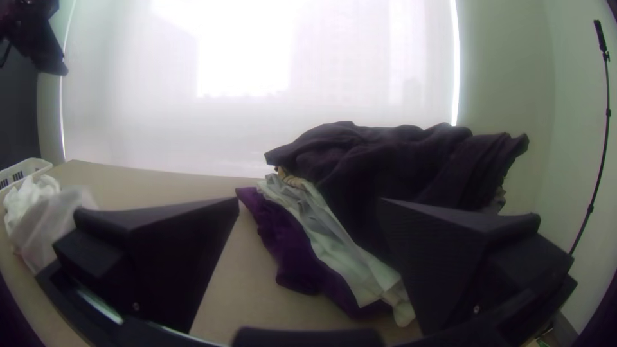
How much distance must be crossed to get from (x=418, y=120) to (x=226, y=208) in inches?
28.27

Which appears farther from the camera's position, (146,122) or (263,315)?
(146,122)

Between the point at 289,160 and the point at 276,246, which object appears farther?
the point at 289,160

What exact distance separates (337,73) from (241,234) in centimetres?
51.7

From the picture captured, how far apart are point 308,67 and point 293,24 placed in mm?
144

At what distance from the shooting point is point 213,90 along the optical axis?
0.62m

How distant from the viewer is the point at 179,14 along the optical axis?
550 mm

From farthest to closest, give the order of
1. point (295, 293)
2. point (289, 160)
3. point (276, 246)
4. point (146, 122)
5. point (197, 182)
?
1. point (146, 122)
2. point (197, 182)
3. point (289, 160)
4. point (276, 246)
5. point (295, 293)

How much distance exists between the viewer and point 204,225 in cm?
7.2

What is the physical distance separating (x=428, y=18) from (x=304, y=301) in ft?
2.78

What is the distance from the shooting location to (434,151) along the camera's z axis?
0.16 meters

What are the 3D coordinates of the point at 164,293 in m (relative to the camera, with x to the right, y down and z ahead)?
(-0.044, 0.044, 0.045)

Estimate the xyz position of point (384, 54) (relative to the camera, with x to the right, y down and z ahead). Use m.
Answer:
(0.236, -0.291, 0.625)

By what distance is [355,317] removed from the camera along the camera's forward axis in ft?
0.54

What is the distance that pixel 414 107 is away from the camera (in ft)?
2.18

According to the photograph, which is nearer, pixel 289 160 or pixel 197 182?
pixel 289 160

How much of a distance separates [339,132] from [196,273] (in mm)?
271

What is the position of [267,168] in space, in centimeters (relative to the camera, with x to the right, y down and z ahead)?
(-13.1, 6.7, 68.0)

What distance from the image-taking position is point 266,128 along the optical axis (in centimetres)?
65.8

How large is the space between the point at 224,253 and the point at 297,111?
1.549 ft

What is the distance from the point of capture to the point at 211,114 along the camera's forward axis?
25.06 inches

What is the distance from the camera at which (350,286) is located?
16.4cm

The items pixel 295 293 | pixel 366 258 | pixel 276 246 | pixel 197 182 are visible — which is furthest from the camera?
pixel 197 182
